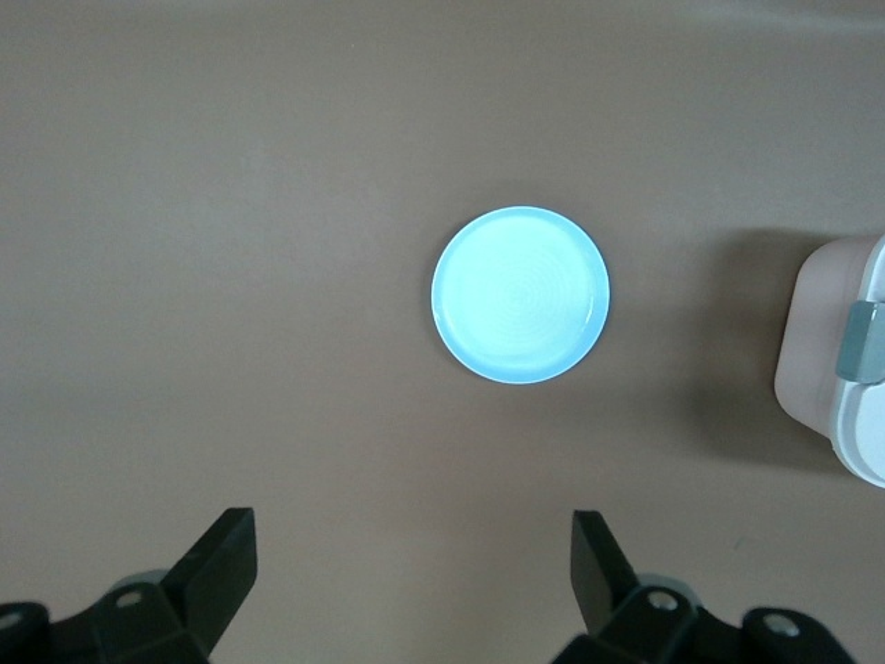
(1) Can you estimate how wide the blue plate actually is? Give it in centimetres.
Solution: 18.6
